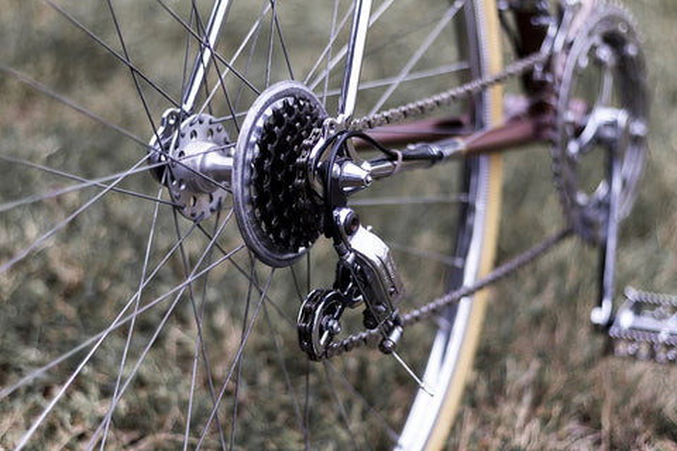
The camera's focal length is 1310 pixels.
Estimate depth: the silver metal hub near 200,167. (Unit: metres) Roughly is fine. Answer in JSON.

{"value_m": 1.01}

